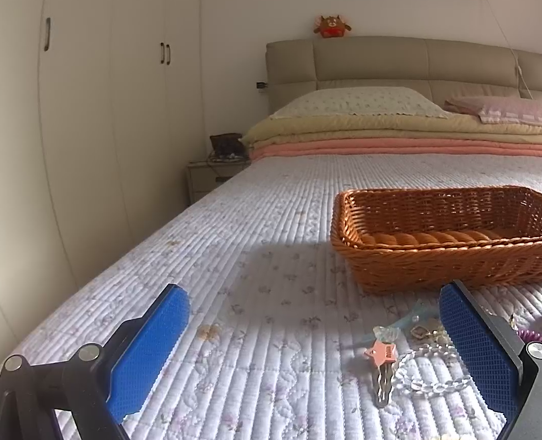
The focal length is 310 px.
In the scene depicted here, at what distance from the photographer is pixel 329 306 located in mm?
274

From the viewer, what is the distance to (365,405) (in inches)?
6.51

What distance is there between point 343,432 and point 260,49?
2053 mm

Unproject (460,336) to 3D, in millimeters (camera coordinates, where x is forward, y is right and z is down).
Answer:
(82, 59, 39)

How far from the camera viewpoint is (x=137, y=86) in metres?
1.312

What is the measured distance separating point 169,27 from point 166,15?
81 mm

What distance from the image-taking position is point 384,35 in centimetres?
152.6

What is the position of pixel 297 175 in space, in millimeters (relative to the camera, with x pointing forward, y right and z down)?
(829, 71, -119)

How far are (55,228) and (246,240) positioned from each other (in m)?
0.862

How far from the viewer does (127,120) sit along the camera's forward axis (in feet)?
4.204

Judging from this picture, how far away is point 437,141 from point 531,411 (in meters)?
1.245

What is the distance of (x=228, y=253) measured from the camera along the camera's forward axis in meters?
0.403

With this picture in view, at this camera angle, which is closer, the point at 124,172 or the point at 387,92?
the point at 387,92

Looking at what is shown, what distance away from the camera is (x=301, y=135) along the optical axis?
1.194 meters

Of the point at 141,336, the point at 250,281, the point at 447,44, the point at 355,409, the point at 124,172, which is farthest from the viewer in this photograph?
the point at 447,44

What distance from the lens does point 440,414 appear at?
14.3 centimetres

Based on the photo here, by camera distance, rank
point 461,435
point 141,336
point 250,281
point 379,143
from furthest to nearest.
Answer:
1. point 379,143
2. point 250,281
3. point 461,435
4. point 141,336

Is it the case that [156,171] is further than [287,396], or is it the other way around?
[156,171]

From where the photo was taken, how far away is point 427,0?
1.435 metres

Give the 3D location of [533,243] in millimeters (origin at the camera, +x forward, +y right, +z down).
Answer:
(199, 223, 25)

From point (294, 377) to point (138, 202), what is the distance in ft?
4.523

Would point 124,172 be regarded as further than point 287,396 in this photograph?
Yes

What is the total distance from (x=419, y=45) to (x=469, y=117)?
0.724 m
